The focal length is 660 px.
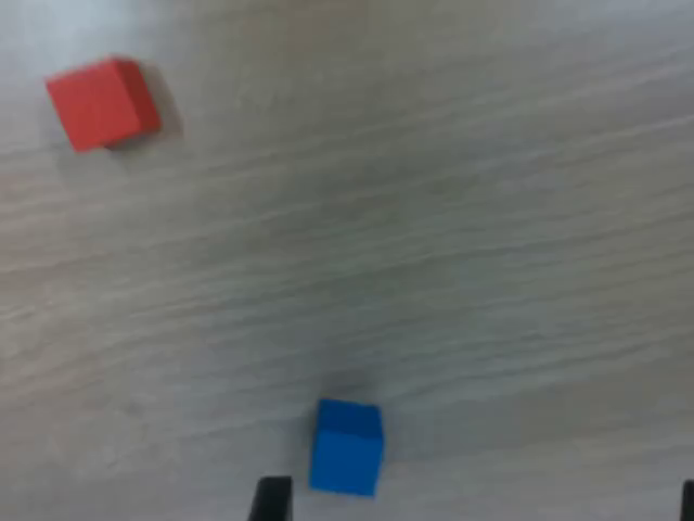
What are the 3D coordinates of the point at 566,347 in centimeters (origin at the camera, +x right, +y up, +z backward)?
(8.9, -3.4, -26.9)

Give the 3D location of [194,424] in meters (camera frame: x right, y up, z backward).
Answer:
(-0.062, -0.067, -0.274)

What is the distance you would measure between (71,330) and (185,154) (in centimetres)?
8.4

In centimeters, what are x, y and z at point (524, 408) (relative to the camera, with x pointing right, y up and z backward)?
(7.4, -6.0, -27.5)

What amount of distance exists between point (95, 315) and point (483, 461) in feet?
0.555

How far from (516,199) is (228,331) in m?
0.125

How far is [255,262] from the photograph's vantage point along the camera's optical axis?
0.259 m

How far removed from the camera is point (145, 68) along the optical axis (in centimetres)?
24.3

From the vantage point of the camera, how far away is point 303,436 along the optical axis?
10.88 inches

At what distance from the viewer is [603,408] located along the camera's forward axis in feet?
0.904

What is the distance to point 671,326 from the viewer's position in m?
0.268

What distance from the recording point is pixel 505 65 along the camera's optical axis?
0.244 metres

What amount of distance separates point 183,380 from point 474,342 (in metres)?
0.119

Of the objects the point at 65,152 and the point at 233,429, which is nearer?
the point at 65,152

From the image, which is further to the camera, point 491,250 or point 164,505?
point 164,505

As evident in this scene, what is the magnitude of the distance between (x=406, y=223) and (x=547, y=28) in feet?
0.283

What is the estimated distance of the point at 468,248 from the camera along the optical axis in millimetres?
260

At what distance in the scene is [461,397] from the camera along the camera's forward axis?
27.4 centimetres

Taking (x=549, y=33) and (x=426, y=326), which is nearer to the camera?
(x=549, y=33)

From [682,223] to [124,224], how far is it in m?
0.215

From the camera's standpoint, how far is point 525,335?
268 mm
